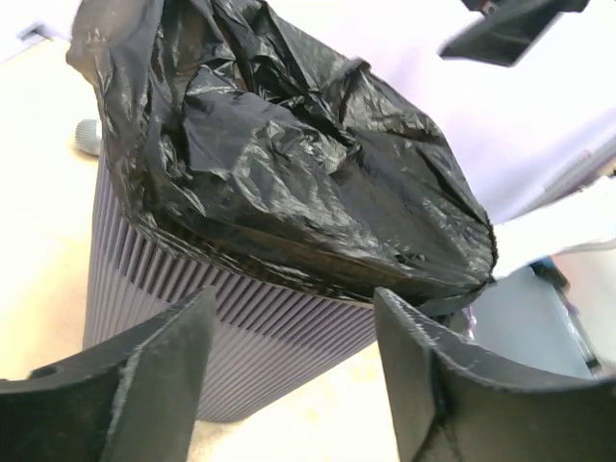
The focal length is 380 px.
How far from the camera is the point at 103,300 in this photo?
0.792 feet

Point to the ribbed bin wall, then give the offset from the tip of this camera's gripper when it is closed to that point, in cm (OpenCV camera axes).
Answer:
(231, 328), offset (-4.5, 3.6, 9.2)

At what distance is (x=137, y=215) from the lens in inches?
6.31

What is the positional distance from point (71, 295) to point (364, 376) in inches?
14.43

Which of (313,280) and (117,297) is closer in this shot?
(313,280)

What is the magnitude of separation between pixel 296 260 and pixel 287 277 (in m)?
0.011

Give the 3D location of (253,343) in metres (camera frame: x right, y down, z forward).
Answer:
(-0.041, 0.074, 0.254)

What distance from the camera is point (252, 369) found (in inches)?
11.19

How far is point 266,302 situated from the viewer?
0.714ft

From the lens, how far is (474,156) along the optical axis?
795mm

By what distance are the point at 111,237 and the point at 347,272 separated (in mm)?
128

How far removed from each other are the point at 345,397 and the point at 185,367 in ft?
1.332

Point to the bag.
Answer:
[289, 164]

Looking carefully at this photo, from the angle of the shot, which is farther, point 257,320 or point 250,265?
point 257,320

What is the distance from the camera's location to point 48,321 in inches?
13.95

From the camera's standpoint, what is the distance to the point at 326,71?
0.316 meters

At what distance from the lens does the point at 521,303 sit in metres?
0.876

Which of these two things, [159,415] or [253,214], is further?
[253,214]

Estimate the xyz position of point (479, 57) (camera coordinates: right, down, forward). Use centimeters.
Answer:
(13.8, -14.8, 31.1)
